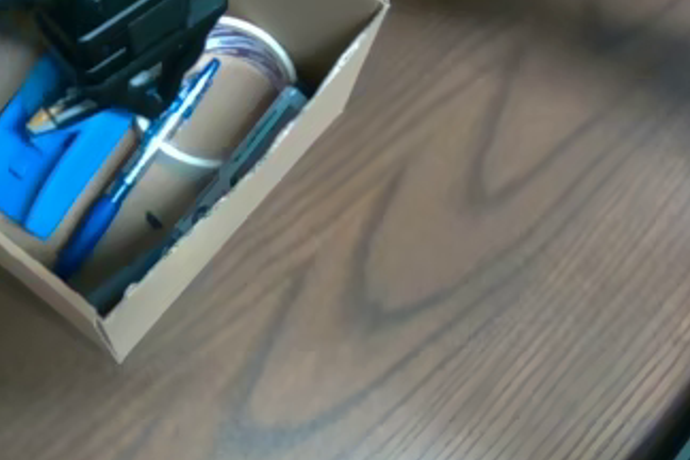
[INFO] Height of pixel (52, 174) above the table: 2.6 centimetres
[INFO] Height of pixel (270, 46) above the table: 2.2 centimetres
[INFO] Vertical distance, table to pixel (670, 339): 0.0 centimetres
